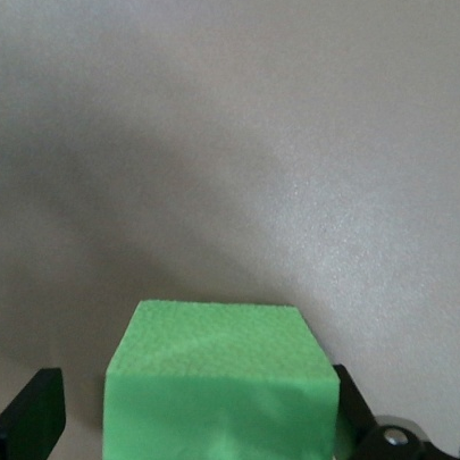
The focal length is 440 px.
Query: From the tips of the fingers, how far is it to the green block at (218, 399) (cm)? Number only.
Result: 5.8
